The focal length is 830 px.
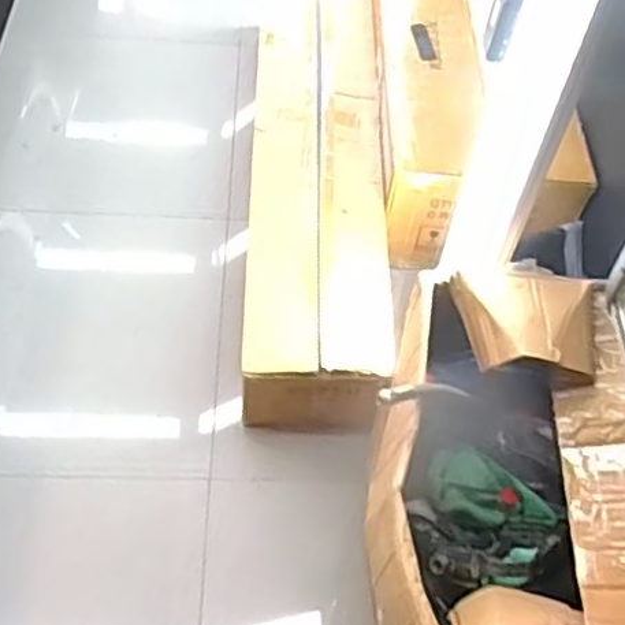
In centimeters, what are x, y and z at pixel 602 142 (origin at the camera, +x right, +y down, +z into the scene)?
(52.0, -30.4, 146.6)

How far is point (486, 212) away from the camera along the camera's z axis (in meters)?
1.210

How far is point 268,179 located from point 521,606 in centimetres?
88.8

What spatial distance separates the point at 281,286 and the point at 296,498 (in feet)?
1.244

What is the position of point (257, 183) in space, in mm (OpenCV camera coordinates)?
(-103, -244, 1558)

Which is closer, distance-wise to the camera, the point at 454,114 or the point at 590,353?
the point at 590,353

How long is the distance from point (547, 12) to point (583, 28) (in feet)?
0.185

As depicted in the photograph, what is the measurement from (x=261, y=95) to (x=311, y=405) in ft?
2.156

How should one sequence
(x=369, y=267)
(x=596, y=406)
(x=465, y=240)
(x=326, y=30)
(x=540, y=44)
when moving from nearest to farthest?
1. (x=540, y=44)
2. (x=596, y=406)
3. (x=465, y=240)
4. (x=369, y=267)
5. (x=326, y=30)

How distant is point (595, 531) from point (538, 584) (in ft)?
0.514

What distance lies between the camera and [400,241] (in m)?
1.636

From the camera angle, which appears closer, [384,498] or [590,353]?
[384,498]

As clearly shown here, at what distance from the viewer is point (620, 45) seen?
4.530ft

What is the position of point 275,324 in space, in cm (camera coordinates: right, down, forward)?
(-6.2, 2.0, 139.1)

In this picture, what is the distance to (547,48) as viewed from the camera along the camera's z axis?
988mm

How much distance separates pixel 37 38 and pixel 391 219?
56.79 inches

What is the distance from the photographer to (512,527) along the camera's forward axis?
4.049 feet

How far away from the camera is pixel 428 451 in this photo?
4.093 feet

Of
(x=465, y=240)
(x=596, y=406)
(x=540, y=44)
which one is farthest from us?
(x=465, y=240)

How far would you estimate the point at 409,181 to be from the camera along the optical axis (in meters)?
1.522

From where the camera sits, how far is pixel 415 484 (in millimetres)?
1238

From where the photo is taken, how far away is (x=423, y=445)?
49.59 inches
